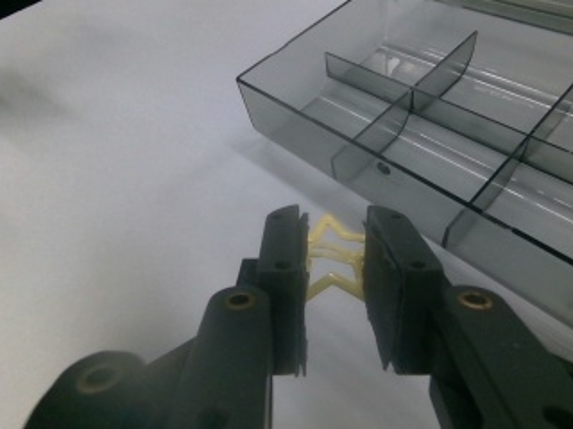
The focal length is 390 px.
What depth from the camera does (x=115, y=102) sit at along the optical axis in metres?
0.279

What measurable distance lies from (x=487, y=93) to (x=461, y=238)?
111mm

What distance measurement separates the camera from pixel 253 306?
0.068 metres

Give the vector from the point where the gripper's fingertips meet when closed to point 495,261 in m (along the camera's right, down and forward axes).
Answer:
(0.062, 0.011, 0.024)

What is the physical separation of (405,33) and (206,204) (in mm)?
168

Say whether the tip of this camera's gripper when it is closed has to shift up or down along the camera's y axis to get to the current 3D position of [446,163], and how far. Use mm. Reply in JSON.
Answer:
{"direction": "up", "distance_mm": 31}

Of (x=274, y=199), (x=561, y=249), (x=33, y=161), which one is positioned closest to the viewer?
(x=561, y=249)

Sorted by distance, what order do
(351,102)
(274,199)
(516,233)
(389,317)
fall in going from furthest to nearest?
(351,102) → (274,199) → (516,233) → (389,317)

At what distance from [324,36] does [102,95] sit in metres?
0.172

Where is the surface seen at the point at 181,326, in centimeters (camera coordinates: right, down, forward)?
(-4.5, 4.8, 16.9)

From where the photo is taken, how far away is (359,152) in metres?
0.152

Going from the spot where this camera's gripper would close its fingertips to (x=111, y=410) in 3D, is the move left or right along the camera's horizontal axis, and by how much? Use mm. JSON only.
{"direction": "left", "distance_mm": 36}

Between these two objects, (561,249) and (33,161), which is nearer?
(561,249)

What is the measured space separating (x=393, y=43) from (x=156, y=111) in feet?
0.535

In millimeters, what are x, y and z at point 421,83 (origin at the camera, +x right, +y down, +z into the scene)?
(69, -67, 195)

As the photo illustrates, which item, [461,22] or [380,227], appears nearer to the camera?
[380,227]

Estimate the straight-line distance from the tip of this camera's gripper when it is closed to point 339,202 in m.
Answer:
0.080

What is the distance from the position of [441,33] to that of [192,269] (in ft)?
0.646

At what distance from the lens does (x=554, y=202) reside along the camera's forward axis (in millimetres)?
163

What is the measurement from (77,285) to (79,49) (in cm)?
24.2

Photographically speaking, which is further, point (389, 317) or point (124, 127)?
point (124, 127)

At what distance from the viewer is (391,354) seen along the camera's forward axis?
3.13 inches

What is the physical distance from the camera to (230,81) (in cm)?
26.7

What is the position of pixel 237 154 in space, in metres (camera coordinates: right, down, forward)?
(-0.028, -0.034, 0.224)

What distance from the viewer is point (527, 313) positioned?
144 mm

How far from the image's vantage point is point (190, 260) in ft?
0.617

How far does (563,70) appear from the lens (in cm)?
19.0
